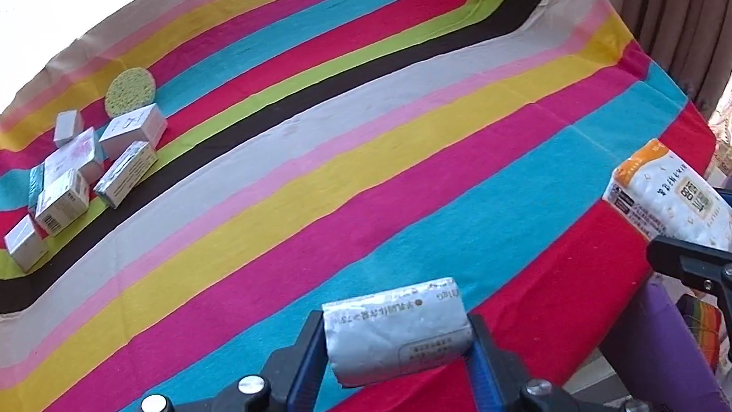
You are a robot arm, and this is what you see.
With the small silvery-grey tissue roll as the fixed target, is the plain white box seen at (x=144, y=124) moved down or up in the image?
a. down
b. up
a. down
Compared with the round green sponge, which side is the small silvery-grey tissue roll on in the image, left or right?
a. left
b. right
b. right
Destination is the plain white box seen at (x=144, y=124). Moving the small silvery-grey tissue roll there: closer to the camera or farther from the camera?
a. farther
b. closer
a. farther
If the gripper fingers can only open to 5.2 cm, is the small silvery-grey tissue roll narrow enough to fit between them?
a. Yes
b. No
a. Yes
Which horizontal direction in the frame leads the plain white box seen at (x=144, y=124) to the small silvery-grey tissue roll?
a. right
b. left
a. right
